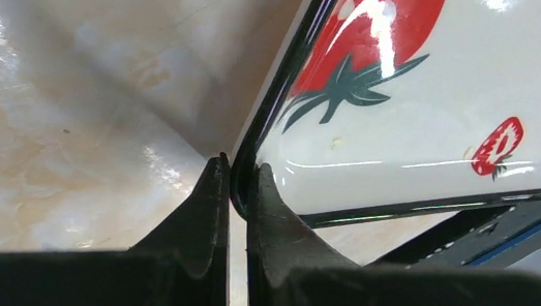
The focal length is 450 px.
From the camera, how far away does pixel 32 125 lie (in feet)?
0.371

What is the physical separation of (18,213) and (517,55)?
0.190m

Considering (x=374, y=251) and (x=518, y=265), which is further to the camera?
(x=518, y=265)

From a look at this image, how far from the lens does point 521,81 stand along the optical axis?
0.641 feet

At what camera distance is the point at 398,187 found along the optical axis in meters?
0.221

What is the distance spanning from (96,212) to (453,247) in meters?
0.262

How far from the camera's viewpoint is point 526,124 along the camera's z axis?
0.226 metres

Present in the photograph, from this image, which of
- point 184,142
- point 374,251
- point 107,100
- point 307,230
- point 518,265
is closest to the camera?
point 307,230

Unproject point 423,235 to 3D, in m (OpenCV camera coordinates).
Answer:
(0.096, 0.051, 0.293)

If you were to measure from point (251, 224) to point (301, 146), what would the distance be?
7.4cm

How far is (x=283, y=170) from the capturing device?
17.1cm

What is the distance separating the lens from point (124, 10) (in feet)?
0.329

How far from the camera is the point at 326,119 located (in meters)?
0.160

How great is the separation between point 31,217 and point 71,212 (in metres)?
0.012

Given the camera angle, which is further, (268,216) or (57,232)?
(57,232)

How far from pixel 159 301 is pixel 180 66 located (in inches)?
3.67

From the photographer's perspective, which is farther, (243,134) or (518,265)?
(518,265)

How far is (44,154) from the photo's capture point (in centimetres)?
12.2

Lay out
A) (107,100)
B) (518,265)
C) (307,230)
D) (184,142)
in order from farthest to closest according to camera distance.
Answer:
1. (518,265)
2. (184,142)
3. (107,100)
4. (307,230)

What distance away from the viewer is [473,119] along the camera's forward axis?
0.665 ft

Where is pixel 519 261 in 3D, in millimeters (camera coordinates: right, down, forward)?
(211, 91, 403)

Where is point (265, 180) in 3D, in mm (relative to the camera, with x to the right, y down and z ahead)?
(-2, 7, 124)

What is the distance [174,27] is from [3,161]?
0.199ft
